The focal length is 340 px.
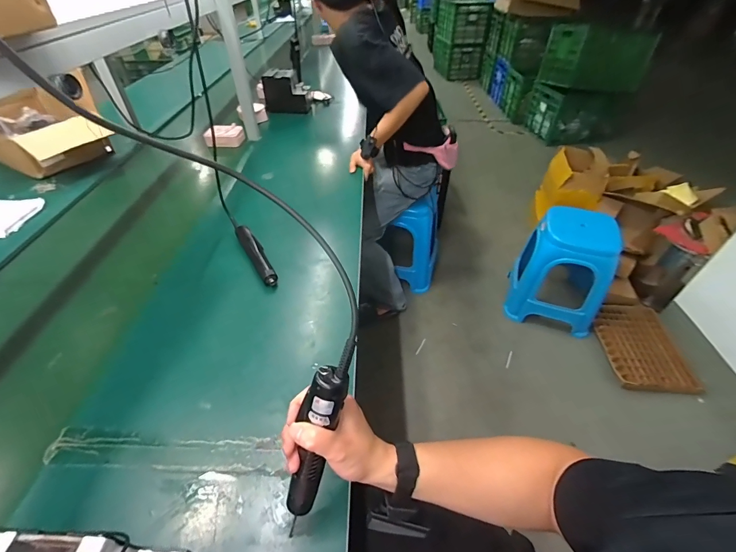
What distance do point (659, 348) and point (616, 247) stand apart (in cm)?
50.3

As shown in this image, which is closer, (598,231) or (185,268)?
(185,268)

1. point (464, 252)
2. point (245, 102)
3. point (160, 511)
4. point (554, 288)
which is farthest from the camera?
point (464, 252)

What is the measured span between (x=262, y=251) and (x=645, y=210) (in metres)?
1.774

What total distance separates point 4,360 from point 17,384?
63 millimetres

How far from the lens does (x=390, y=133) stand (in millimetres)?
1136

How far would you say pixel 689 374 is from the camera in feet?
4.422

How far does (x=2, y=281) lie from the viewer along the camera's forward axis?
2.822 ft

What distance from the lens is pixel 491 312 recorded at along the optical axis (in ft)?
5.202

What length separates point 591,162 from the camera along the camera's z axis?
181.1 centimetres

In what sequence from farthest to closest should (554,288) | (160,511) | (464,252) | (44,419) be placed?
(464,252) > (554,288) > (44,419) > (160,511)

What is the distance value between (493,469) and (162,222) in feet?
2.695

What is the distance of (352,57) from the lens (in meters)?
1.037

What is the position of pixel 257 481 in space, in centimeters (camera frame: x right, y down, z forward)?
(-15.8, 29.4, 49.1)

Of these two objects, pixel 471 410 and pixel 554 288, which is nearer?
pixel 471 410

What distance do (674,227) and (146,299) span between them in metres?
2.021

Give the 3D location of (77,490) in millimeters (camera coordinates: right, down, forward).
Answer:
(-402, 297, 475)

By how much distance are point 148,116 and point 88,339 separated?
6.197 feet

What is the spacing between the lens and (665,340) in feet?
4.774

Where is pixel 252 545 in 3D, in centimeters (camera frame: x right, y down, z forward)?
(-14.7, 34.4, 43.8)

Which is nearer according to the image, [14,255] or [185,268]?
[185,268]

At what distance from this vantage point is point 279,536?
0.445m

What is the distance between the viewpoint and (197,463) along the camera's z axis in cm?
50.0
